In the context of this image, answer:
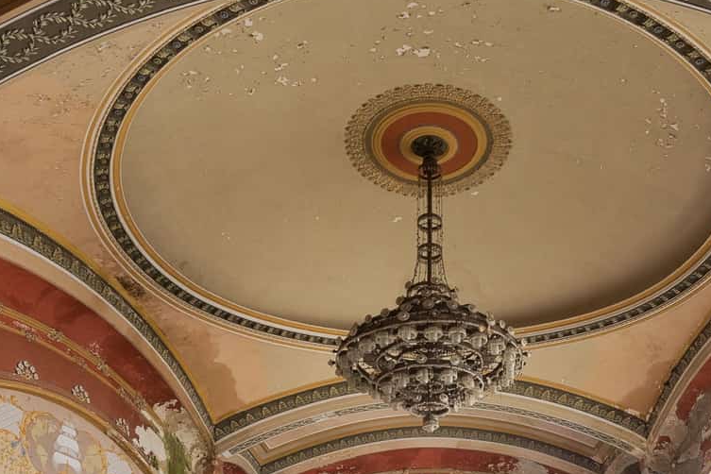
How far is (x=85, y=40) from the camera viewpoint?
17.7ft

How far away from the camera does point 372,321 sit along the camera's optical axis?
759 cm

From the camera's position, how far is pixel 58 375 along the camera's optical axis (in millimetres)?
9701

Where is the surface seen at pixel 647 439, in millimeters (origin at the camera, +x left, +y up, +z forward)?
(-4126, -2853, 12254)

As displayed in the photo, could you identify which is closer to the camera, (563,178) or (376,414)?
(563,178)

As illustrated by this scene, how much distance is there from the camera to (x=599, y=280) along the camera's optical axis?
10.5m

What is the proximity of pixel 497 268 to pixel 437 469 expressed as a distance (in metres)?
7.20

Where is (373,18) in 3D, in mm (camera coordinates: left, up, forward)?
(-148, 1569, 6813)

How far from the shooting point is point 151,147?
822cm

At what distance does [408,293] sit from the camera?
7949 millimetres

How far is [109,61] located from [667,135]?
455 centimetres

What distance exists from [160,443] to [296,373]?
6.62 ft

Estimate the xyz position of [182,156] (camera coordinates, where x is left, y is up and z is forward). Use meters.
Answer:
(1.52, 0.70, 8.37)

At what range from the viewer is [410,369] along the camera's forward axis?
7503 millimetres

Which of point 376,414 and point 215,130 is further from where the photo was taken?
point 376,414

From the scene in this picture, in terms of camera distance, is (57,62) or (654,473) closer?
(57,62)

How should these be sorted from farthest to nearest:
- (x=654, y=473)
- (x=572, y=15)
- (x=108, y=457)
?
(x=654, y=473), (x=108, y=457), (x=572, y=15)

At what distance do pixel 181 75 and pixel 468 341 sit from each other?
10.1ft

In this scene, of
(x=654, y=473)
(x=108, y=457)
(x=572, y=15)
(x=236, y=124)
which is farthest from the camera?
(x=654, y=473)

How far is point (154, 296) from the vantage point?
10562mm

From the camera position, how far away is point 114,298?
33.5 ft

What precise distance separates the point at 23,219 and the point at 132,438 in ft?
11.4

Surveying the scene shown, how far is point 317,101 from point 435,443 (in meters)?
9.74
